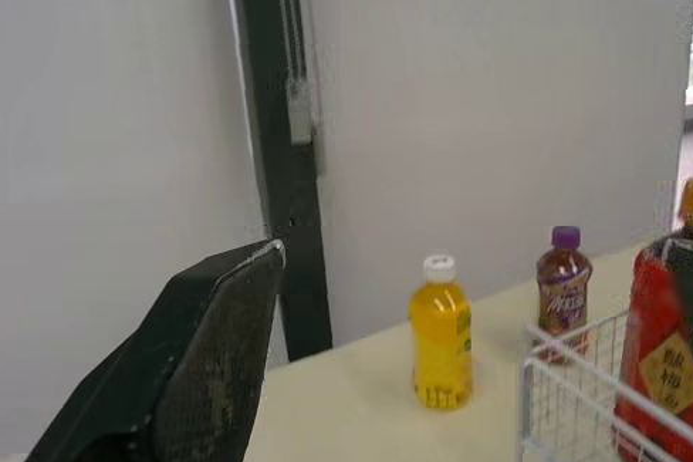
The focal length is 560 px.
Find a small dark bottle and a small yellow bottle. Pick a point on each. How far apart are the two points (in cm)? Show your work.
Small dark bottle: at (564, 293), depth ~ 58.0 cm
Small yellow bottle: at (440, 353), depth ~ 52.3 cm
Gap across the image ~ 13.8 cm
Depth gap = 58.0 - 52.3 = 5.7 cm
Distance = sqrt(gap across the image**2 + depth gap**2) = sqrt(13.8**2 + 5.7**2) = 14.9 cm
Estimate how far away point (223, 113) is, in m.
0.675
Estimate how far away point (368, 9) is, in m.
0.733
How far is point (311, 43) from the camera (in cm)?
69.8
